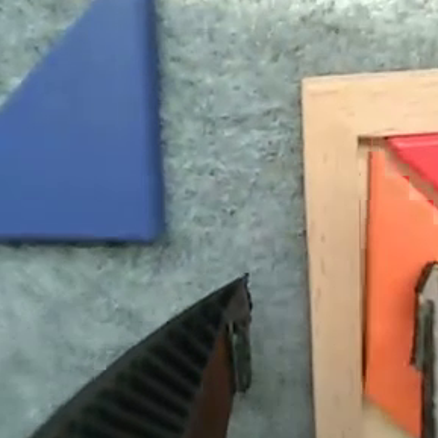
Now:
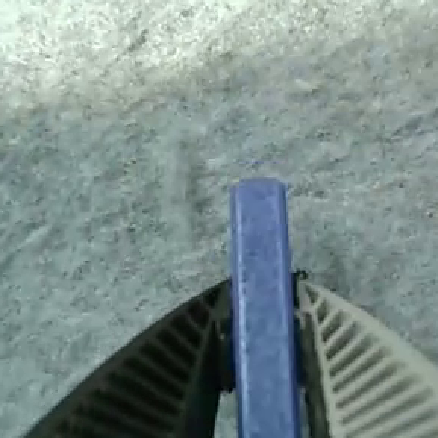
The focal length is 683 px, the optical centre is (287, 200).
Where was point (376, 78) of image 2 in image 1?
[217, 53]
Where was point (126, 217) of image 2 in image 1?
out of view
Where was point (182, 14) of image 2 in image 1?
out of view
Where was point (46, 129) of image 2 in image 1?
out of view
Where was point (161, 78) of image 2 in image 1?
out of view
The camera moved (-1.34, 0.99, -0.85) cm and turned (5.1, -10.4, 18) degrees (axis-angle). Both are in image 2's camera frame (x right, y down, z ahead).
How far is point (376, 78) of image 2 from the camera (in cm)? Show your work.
Match in image 1: (217, 53)
Lens distortion: small
Corrected for the turn = (217, 53) rotated by (-5.1, 10.4, -18) degrees = (308, 125)
Disparity in x = 308 - 376 = -68 px
Pixels from centre = 308 - 287 = 21 px
Depth = (focal length * move right - pixels from centre * move ahead) / disparity = (683 * (-1.34) - 21 * (-0.85)) / (-68) = (-915.22 - (-17.85)) / (-68) = -897.37 / (-68) = 13.2 cm
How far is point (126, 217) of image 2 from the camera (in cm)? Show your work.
Match in image 1: out of view, so can't triangulate
Estimated depth ~ 14.3 cm
